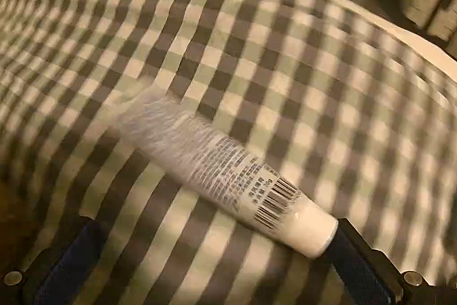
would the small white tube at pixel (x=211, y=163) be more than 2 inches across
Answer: no
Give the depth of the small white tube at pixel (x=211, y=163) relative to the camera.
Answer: 10.5 centimetres from the camera.
